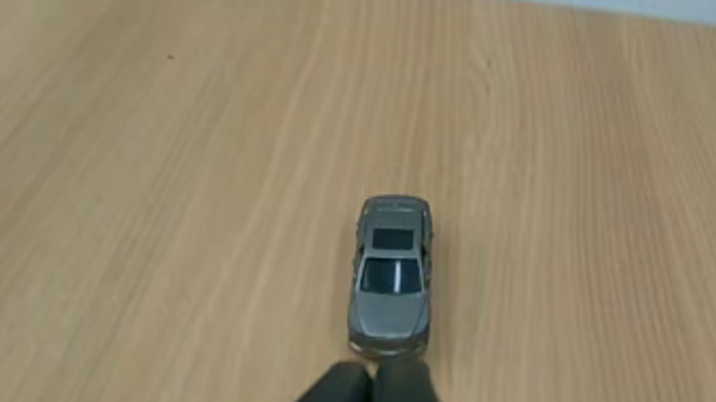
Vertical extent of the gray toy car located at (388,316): 2.1 cm
